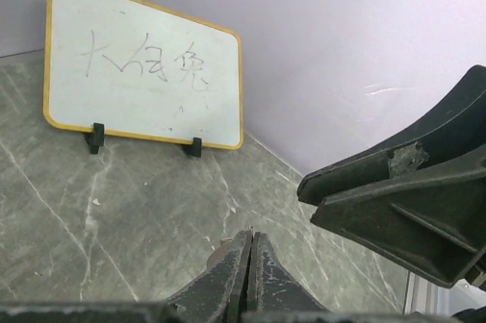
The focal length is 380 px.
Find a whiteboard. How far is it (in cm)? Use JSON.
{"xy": [140, 68], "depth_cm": 55.1}
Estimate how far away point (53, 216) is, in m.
0.422
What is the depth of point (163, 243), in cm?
47.1
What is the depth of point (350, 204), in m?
0.166
